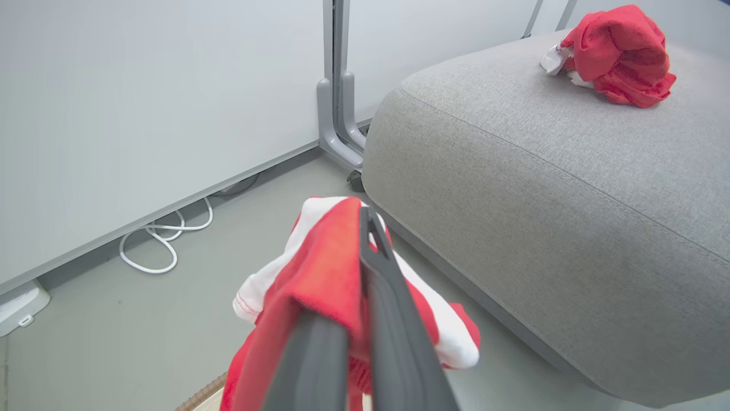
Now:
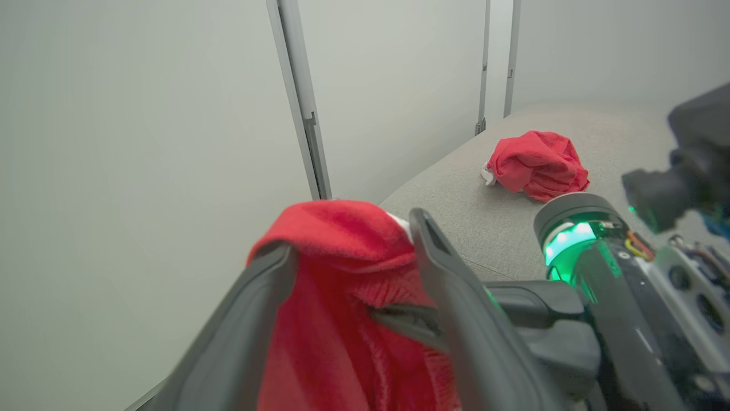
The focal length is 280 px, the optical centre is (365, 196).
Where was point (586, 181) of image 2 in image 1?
[667, 91]
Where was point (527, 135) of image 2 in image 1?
[629, 7]
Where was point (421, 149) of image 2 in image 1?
[456, 45]
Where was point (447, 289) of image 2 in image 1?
on the gripper
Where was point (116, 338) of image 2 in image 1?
[84, 166]
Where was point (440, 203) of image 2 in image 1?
[488, 81]
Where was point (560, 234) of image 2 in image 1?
moved
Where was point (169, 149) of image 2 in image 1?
out of view
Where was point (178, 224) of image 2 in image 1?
[161, 42]
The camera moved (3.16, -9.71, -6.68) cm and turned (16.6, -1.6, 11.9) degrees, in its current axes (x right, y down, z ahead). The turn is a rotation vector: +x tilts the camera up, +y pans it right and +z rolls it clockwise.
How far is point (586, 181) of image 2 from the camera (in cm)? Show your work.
In image 1: (667, 91)
Lens distortion: too large to triangulate
Depth ≈ 45.4 cm
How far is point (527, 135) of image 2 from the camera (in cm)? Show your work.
In image 1: (629, 7)
Lens distortion: too large to triangulate
Depth ≈ 44.0 cm
